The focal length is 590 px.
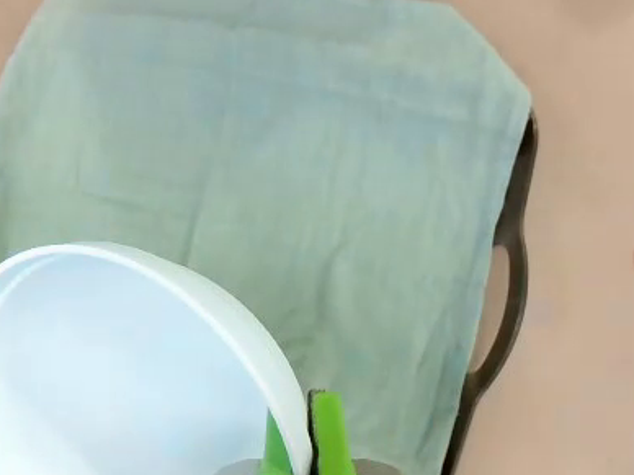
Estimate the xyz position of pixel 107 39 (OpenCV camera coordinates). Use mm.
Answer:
(-167, -160, 438)

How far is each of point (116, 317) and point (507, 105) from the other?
0.312m

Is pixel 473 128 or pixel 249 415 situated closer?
pixel 249 415

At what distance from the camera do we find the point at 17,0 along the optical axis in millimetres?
460

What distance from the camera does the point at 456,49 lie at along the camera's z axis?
40.6cm

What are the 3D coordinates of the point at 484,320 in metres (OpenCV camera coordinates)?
(0.112, 0.055, 0.384)

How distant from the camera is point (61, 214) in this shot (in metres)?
0.426

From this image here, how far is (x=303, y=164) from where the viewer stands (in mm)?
407

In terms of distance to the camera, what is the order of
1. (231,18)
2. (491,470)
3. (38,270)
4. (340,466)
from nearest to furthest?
(340,466)
(38,270)
(491,470)
(231,18)

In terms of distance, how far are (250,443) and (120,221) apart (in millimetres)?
300

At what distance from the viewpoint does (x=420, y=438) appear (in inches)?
14.88

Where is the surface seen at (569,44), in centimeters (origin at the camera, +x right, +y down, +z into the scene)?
(18.7, -14.3, 39.7)

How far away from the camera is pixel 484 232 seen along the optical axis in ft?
1.266

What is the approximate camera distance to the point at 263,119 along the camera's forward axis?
414 millimetres

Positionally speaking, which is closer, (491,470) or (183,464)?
(183,464)

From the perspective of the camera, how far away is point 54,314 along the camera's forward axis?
0.158 m

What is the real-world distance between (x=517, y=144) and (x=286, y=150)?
157 millimetres

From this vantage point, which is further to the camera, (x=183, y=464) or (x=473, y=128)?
(x=473, y=128)

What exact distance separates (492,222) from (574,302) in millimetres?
81

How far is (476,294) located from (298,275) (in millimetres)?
120

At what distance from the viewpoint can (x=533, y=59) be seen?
399 mm

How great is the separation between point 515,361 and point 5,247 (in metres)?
0.394

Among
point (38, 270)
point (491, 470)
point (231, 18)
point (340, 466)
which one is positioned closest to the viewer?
point (340, 466)
